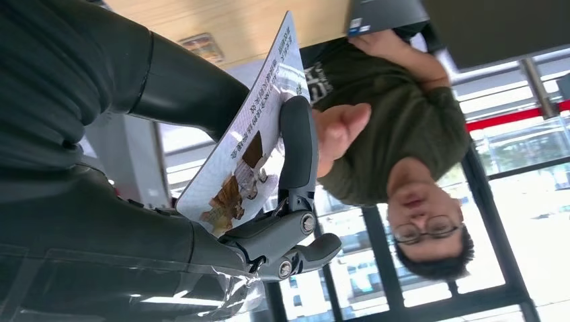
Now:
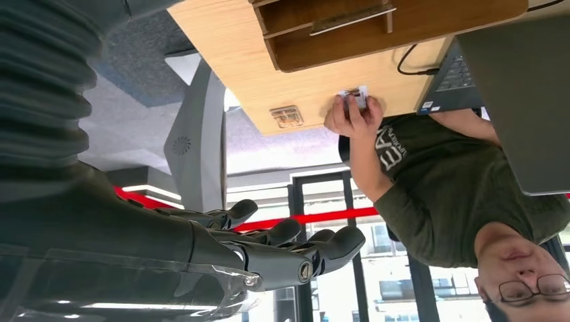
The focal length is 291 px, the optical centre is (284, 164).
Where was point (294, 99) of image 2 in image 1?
[206, 22]
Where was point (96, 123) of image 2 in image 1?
out of view
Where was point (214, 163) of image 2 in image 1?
[145, 135]
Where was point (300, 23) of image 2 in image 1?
out of view
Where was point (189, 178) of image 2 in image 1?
[116, 153]
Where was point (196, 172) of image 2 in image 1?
[123, 145]
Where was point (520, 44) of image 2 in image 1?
out of view
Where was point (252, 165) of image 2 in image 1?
[196, 140]
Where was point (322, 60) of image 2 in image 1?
out of view
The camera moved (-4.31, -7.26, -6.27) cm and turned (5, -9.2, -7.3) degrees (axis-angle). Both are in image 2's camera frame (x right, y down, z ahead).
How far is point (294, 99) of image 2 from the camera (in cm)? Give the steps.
Match in image 1: (206, 22)
Lens distortion: small
Corrected for the turn = (206, 22) rotated by (-5, 9.2, 7.3) degrees = (272, 50)
Disparity in y = 50 − 99 = -49 px
Pixels from centre = 50 − 164 = -114 px
Depth = (focal length × move down − pixels from centre × move ahead) ÷ disparity = (291 × (-7.26) − (-114) × (-6.27)) ÷ (-49) = (-2112.66 − 714.78) ÷ (-49) = -2827.44 ÷ (-49) = 57.7 cm
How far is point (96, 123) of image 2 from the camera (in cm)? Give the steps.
Match in image 1: out of view, so can't triangulate
Depth ≈ 213.6 cm
